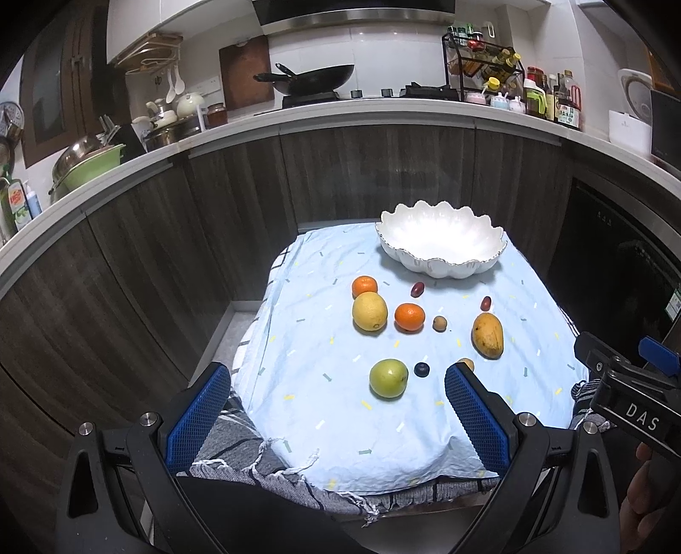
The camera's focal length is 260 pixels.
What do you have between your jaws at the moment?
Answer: Nothing; the jaws are open.
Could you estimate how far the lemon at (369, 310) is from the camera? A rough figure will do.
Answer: 37 centimeters
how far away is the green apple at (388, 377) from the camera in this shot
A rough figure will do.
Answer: 29 centimeters
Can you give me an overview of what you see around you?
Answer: I'm in a kitchen with dark wood-look cabinets and a pale curved-looking counter that holds a wok, bottles and other cookware. In front of me is a surface covered with a light blue patterned cloth, with several fruits and small nut-like items spread over it. A white scalloped bowl stands near the far edge.
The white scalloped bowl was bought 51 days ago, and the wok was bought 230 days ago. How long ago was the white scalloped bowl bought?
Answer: 51 days ago
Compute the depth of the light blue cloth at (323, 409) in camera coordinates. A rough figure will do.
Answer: 30 centimeters
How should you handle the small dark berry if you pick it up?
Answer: Close the jaws slowly and squeeze only lightly, so the soft berry isn't crushed.
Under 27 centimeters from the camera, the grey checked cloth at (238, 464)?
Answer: yes
